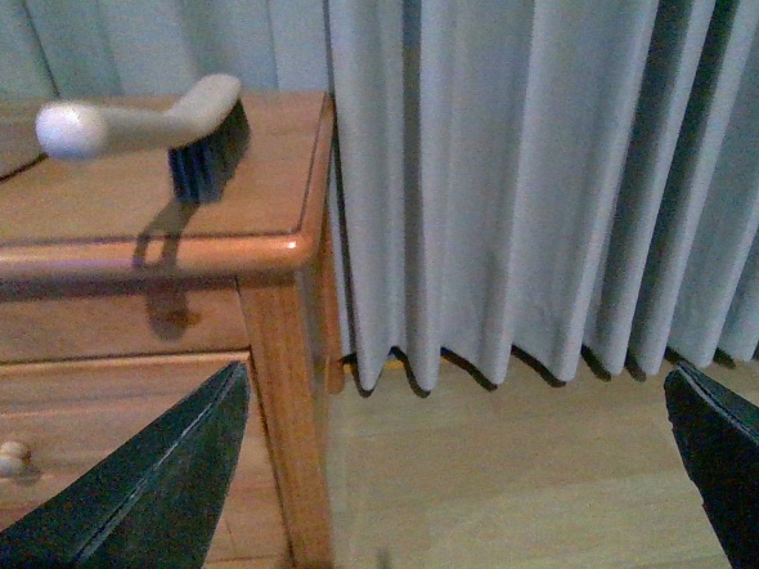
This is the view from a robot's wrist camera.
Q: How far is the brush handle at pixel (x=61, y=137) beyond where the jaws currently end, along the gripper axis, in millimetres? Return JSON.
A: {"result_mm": 138}
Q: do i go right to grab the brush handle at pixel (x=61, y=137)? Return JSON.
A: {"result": false}
